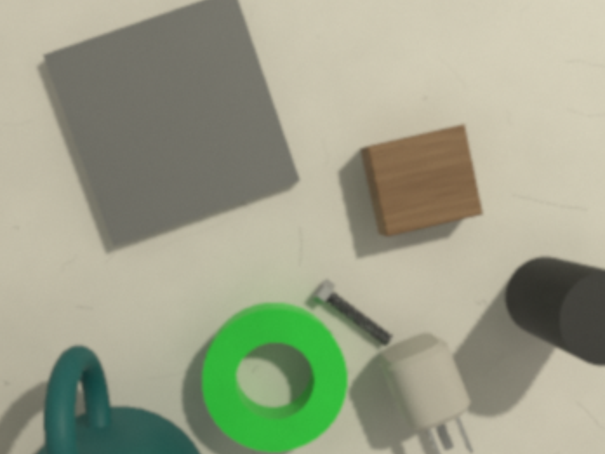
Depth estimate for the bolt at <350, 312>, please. 0.343 metres
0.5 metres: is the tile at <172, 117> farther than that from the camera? no
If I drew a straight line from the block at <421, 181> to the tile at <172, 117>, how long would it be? 0.104 metres
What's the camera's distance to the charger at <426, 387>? 0.319 metres
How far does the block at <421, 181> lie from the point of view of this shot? 0.327 metres
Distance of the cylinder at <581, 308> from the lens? 0.293 metres
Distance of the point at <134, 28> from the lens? 0.330 metres
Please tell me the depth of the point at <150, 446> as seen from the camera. 0.305 metres
